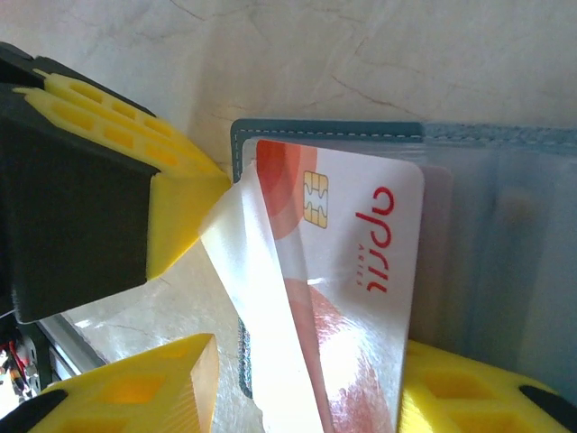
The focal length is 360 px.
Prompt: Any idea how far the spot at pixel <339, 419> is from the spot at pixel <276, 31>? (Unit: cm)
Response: Approximately 10.5cm.

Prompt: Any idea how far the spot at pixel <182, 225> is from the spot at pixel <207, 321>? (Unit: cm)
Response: Approximately 6.5cm.

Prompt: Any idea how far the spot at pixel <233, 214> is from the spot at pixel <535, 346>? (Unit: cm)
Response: Approximately 7.7cm.

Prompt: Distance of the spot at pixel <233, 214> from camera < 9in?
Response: yes

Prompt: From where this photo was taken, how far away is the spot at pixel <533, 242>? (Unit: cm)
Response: Close to 7.1cm.

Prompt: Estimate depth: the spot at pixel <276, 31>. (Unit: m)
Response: Around 0.103m.

